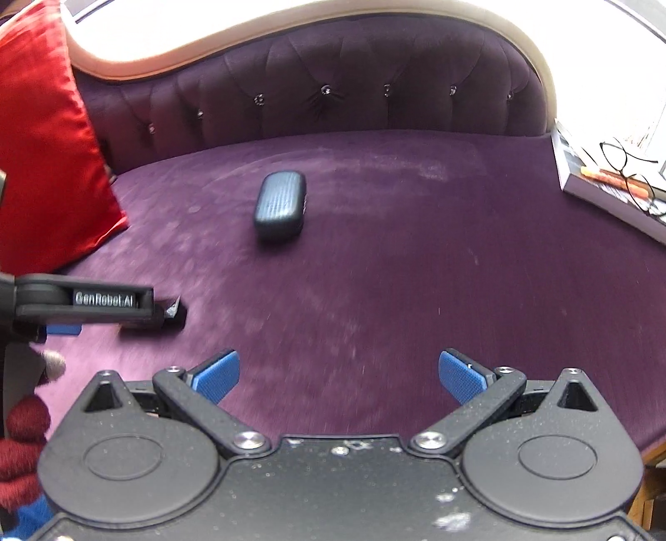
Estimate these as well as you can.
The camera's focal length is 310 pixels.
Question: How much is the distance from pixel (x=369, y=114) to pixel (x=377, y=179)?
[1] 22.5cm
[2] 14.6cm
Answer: 2

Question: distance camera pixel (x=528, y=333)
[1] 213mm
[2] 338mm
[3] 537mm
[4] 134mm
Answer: 1

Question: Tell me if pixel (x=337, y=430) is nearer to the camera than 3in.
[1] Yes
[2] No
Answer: 2

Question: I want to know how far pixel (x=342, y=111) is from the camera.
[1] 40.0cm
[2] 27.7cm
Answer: 1

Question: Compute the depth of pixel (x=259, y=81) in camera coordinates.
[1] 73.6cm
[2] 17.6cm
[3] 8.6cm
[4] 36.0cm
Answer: 4

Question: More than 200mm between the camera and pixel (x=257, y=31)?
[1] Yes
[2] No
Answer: 1

